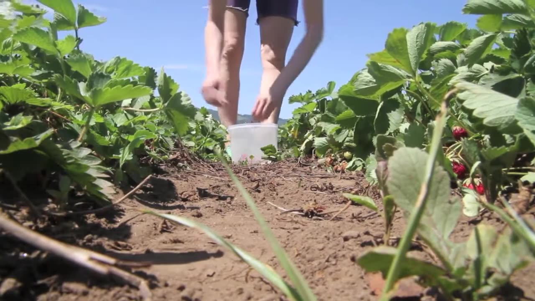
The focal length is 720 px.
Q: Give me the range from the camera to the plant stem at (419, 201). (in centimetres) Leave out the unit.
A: 77.5
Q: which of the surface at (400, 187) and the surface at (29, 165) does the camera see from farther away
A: surface at (29, 165)
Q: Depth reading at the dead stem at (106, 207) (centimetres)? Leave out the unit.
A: 99.6
